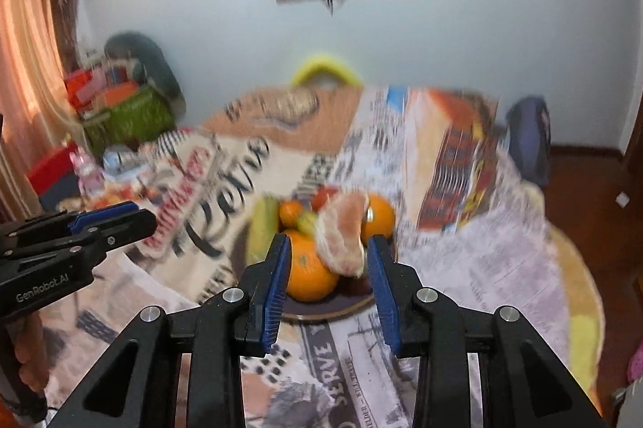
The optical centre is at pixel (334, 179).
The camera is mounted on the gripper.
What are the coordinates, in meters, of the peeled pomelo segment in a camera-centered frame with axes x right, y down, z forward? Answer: (0.011, 0.065, 0.250)
